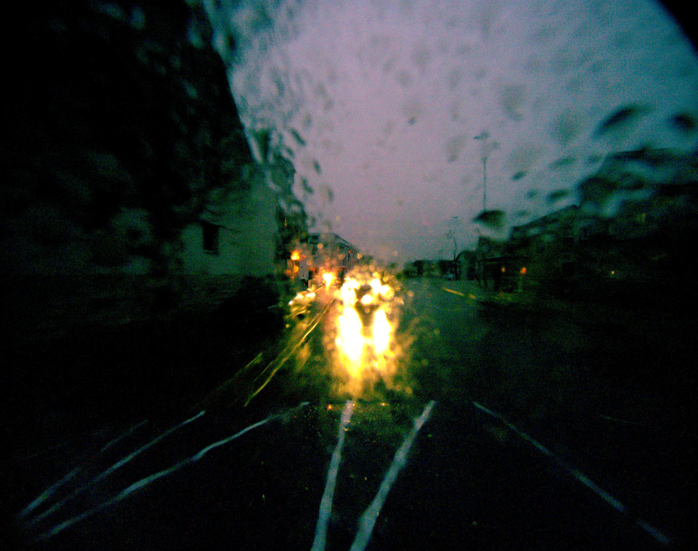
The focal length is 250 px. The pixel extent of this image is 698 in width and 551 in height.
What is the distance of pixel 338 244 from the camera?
6645cm

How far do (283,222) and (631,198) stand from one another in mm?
29732

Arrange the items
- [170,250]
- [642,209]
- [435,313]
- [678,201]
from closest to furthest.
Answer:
[170,250] → [435,313] → [678,201] → [642,209]

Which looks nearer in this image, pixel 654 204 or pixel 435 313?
pixel 435 313

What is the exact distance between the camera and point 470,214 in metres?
12.6

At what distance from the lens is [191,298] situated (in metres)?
8.38

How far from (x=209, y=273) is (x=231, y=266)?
4.95 ft

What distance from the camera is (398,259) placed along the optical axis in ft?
70.2

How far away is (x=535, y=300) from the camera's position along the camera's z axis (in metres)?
9.28

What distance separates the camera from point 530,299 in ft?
31.1

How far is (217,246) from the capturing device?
387 inches

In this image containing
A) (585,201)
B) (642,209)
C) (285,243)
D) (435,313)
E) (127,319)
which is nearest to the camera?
(127,319)

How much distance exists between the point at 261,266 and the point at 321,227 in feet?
21.9

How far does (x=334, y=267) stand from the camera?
66.6 meters

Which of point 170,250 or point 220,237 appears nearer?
point 170,250

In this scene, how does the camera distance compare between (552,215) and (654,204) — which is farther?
(552,215)

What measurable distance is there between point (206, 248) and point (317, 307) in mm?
5430

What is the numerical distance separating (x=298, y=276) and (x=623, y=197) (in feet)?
102

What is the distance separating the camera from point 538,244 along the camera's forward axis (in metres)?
40.8

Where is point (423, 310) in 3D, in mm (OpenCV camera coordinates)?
(3086, 1385, 10366)

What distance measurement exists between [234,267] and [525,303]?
12.3 m

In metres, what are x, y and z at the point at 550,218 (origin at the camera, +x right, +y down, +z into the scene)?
(35.19, -10.56, 43.15)

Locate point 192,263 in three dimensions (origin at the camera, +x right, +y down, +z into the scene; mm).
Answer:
(-5434, -502, 8425)
